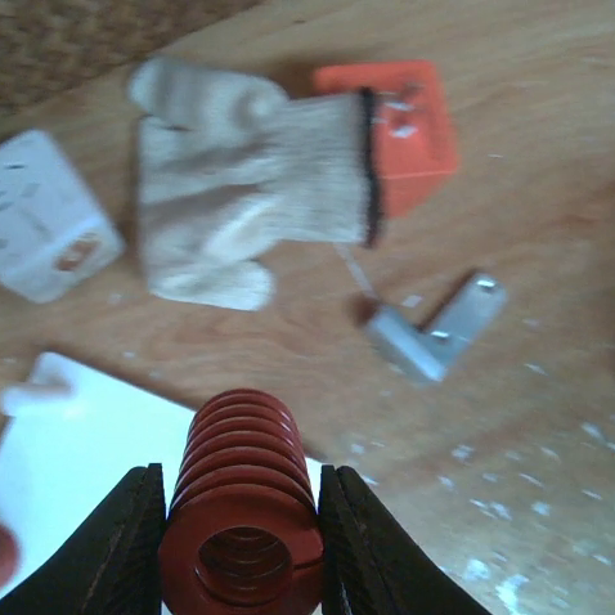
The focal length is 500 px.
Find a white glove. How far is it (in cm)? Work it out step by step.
Pixel: (237, 206)
Edge pixels: (252, 76), (260, 308)
Span in the image = sqrt((260 - 252)^2 + (308 - 76)^2) = 232 px
Actual span: about 11.5 cm
Depth = focal length * actual span / span in the image = 500 * 11.5 / 232 = 24.8 cm
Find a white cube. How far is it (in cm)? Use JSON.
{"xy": [31, 212], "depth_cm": 22.3}
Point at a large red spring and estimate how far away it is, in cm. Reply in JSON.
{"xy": [241, 495], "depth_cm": 8.3}
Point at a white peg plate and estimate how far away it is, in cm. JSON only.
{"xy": [82, 444], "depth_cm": 24.9}
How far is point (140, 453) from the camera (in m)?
0.249
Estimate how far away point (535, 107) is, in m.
0.303
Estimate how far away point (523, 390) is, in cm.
27.2
